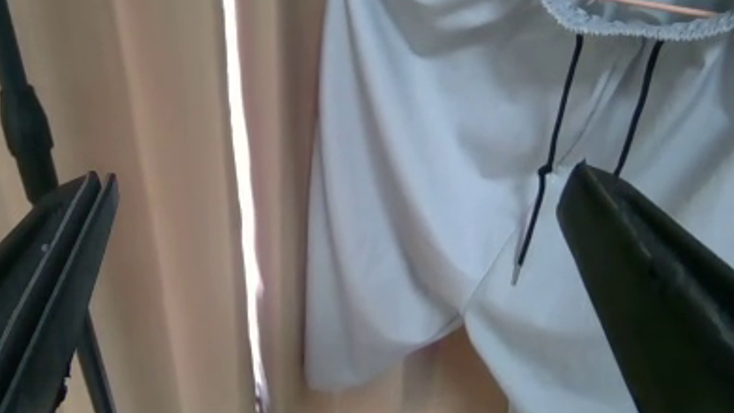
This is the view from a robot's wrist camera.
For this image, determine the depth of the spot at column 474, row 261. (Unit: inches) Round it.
Approx. 25 inches.
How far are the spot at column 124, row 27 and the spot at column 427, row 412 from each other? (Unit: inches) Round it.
Approx. 33 inches.
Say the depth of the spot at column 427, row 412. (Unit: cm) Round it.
Approx. 116 centimeters.
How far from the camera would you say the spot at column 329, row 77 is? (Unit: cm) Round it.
Approx. 65 centimeters.
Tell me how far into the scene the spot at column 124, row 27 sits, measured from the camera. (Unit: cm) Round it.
Approx. 66 centimeters.
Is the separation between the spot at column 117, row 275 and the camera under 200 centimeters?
Yes.
